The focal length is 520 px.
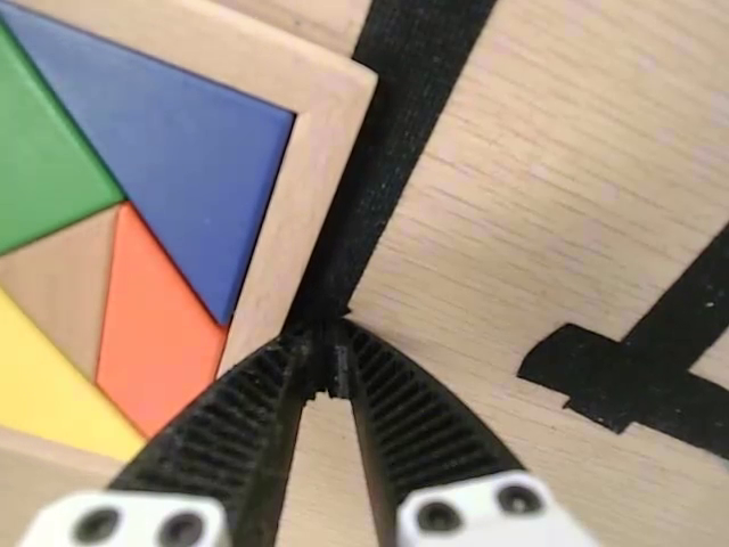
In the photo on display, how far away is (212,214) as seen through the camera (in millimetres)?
96

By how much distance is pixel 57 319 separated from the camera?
0.11 metres

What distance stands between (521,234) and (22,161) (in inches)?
3.73

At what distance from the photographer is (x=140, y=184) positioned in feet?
0.31

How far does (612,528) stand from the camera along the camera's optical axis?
0.500 feet

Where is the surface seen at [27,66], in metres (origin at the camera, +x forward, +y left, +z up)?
(0.084, 0.054, 0.033)

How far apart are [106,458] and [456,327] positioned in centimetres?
9.9

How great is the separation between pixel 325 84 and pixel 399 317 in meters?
0.06

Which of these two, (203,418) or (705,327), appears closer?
(203,418)

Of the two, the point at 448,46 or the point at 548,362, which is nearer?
the point at 448,46

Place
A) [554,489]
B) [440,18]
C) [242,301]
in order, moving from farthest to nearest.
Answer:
[554,489] → [242,301] → [440,18]

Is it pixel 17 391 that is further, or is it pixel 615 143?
pixel 17 391

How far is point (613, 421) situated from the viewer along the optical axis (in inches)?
5.11

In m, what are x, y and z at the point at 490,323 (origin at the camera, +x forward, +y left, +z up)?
(0.117, -0.030, -0.013)

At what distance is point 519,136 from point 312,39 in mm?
41

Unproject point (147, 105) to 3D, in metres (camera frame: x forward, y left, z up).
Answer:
(0.086, 0.035, 0.026)

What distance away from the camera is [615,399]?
126 millimetres

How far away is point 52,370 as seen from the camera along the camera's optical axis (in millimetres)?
119

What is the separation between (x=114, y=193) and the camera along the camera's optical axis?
0.09 meters

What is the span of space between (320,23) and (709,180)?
0.252 feet

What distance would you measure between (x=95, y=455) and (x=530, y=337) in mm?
116

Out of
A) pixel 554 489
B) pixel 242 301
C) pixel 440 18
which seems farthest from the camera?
pixel 554 489

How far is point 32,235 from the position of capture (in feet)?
0.33
